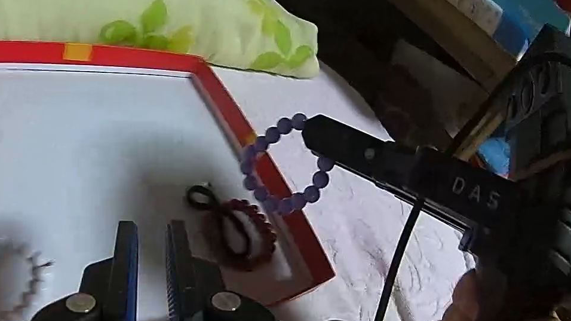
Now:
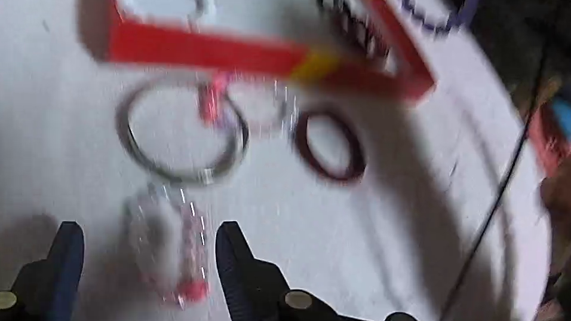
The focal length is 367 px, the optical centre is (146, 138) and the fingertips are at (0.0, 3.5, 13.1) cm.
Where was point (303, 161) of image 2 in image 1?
out of view
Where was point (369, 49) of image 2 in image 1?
[252, 245]
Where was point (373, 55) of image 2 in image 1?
[257, 251]
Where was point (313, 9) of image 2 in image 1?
[180, 215]
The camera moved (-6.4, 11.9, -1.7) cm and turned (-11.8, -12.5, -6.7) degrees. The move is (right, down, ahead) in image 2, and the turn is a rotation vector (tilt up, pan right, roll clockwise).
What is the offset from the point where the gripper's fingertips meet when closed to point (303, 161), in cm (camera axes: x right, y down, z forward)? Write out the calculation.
Match in image 1: out of view, so can't triangulate
Depth by eye ~ 19.2 cm
Right of the camera ~ 8.8 cm
Down from the camera ~ 1.3 cm
Offset = (right, down, depth) - fingertips = (8.8, 1.3, 19.2) - (0.0, 3.5, 13.1) = (8.8, -2.2, 6.1) cm
Is that point where the fingertips would close? no
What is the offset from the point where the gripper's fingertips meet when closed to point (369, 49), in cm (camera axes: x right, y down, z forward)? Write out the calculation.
Match in image 1: (252, 245)
Lens distortion: too large to triangulate
Depth by eye ~ 25.5 cm
Right of the camera ~ 18.3 cm
Down from the camera ~ -7.3 cm
Offset = (right, down, depth) - fingertips = (18.3, -7.3, 25.5) - (0.0, 3.5, 13.1) = (18.3, -10.8, 12.4) cm
Is that point where the fingertips would close? no
